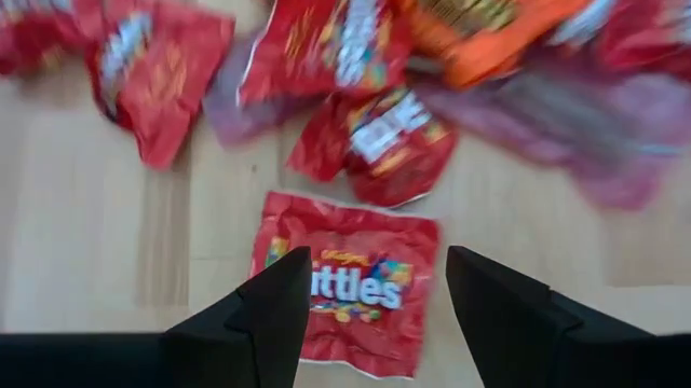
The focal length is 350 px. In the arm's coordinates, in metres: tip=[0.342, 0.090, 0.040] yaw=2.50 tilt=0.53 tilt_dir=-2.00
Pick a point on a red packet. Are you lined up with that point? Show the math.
Red packet: at (373, 247)
Where the gripper would land: (384, 255)
Error right in the image ~ -0.005 m
Error up in the image ~ 0.004 m
Image right, in the arm's axes = (cos(yaw), sin(yaw)) = (cos(2.50), sin(2.50)) = (-0.801, 0.598)
Image up, in the arm's axes = (-sin(yaw), cos(yaw)) = (-0.598, -0.801)
Move = error right * image right + error up * image up = -0.005 * (-0.801, 0.598) + 0.004 * (-0.598, -0.801) = (0.002, -0.006) m
New position = tip + move = (0.342, 0.090) + (0.002, -0.006) = (0.344, 0.084) m
Length of the move = sqrt(0.002**2 + (-0.006)**2) = 0.006 m
Lined up (within 0.02 m)? 0.006 < 0.02, so yes
